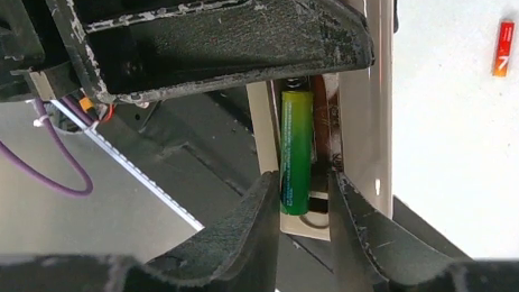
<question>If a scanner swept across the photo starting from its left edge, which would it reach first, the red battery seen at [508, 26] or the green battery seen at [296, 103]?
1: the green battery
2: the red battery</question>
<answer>1: the green battery</answer>
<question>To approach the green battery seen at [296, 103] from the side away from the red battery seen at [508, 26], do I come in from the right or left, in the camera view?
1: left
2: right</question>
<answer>1: left</answer>
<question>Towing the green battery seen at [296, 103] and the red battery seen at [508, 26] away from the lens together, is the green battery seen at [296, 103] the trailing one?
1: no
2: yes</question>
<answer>2: yes</answer>
